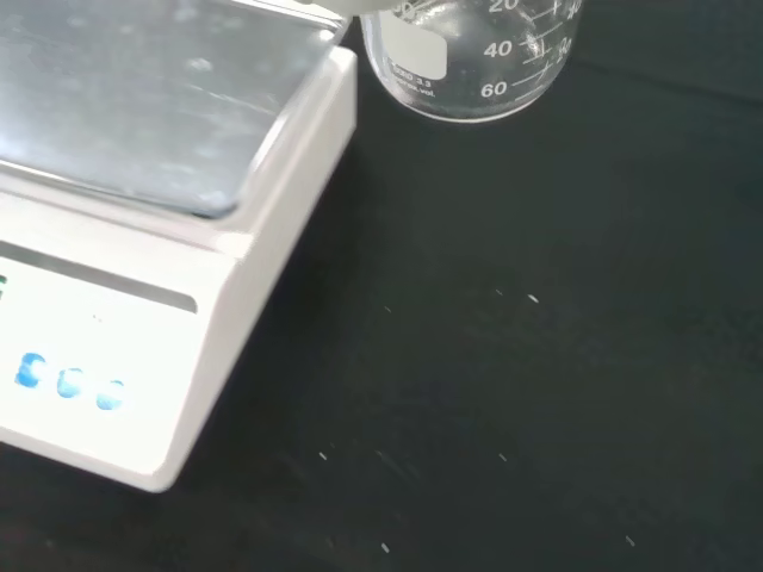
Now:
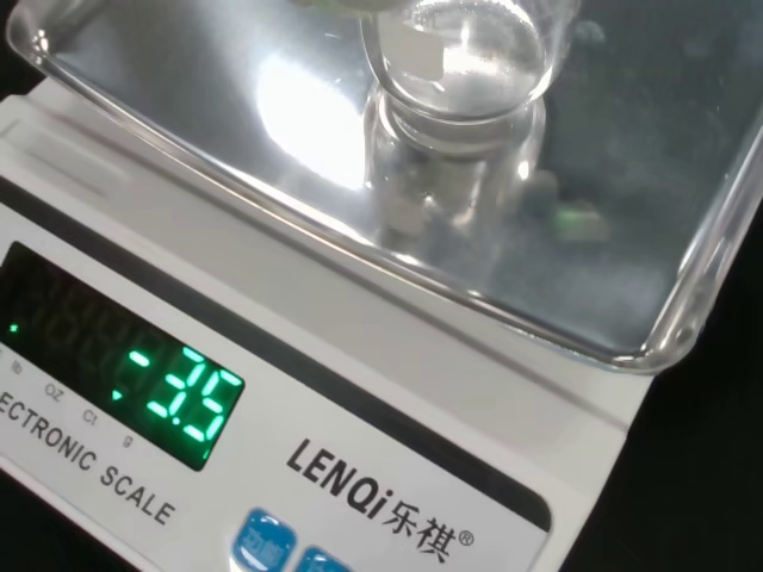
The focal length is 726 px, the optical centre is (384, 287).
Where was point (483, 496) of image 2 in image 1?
[158, 304]
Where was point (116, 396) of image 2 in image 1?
out of view
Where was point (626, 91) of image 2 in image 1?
[224, 92]
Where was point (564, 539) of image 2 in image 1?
[204, 314]
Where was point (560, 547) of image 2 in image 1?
[203, 319]
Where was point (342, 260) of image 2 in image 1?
[63, 201]
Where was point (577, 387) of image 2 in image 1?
[209, 242]
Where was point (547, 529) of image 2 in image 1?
[195, 312]
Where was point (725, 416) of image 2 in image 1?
[341, 284]
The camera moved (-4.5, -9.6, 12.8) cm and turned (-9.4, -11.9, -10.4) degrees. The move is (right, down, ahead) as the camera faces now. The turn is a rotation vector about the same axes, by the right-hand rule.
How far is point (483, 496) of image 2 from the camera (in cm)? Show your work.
Match in image 1: (158, 304)
Lens distortion: small
Corrected for the turn = (158, 304) rotated by (9.4, 11.9, 10.4) degrees = (324, 159)
Disparity in y = 159 - 496 = -337 px
Pixels from centre = 159 - 287 = -128 px
Depth = (focal length · move down - pixels from centre · move ahead) / disparity = (726 · (-9.6) - (-128) · 12.8) / (-337) = (-6969.6 - (-1638.4)) / (-337) = -5331.2 / (-337) = 15.8 cm
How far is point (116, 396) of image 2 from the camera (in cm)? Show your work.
Match in image 1: out of view, so can't triangulate
Estimated depth ≈ 18.5 cm
